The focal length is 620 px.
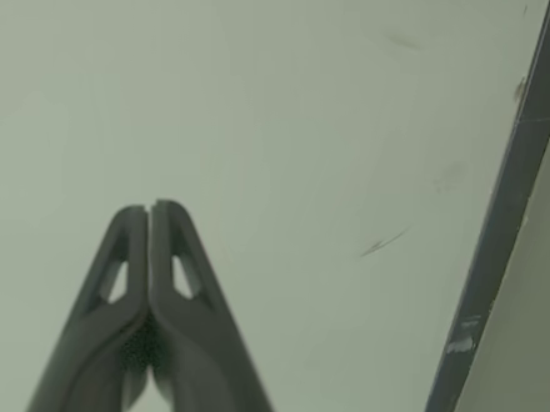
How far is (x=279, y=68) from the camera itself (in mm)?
585

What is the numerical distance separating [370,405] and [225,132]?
54.1cm

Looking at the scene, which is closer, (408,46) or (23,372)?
(408,46)

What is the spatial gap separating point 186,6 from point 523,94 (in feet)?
1.177

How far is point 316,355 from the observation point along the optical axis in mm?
864

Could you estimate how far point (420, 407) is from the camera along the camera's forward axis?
1000 mm

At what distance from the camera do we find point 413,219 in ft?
2.474

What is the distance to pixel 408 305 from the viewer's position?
2.776 feet

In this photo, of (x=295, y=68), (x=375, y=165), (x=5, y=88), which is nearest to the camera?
(x=5, y=88)

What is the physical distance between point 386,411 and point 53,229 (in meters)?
0.604

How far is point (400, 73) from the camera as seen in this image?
0.628m

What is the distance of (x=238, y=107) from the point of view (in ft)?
1.959

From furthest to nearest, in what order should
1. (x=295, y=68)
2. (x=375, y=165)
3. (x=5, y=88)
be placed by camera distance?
(x=375, y=165) → (x=295, y=68) → (x=5, y=88)

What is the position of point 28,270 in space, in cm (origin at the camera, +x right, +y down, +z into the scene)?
(-26.4, 7.1, 63.8)

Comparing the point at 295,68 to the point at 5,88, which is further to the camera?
the point at 295,68

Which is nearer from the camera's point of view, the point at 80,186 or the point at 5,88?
the point at 5,88

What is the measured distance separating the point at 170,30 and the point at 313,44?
132mm

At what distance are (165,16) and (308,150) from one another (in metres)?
0.209

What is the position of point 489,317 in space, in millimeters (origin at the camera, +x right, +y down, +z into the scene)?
(268, 143, 877)

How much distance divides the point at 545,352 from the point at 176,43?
54.6cm

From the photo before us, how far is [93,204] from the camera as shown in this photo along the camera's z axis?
610mm

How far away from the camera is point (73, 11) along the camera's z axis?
493 mm

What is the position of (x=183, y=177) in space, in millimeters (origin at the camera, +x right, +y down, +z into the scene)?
(-91, -29, 628)
